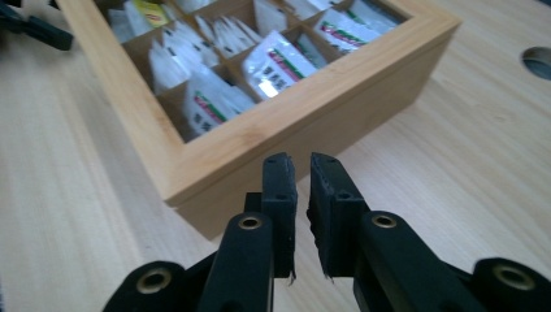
larger camera distance the spot at pixel 83,160 or the spot at pixel 182,86:
the spot at pixel 83,160
larger camera distance the spot at pixel 189,186 or the spot at pixel 68,143:
the spot at pixel 68,143
larger camera distance the spot at pixel 330,173 or the spot at pixel 195,198:
the spot at pixel 195,198
Euclidean distance the spot at pixel 195,198 to the spot at pixel 189,186:
0.6 inches
lens-to-spot at pixel 363,61 distance:
7.0 inches
spatial distance the spot at pixel 83,160 to the spot at pixel 330,173:
10.0 inches
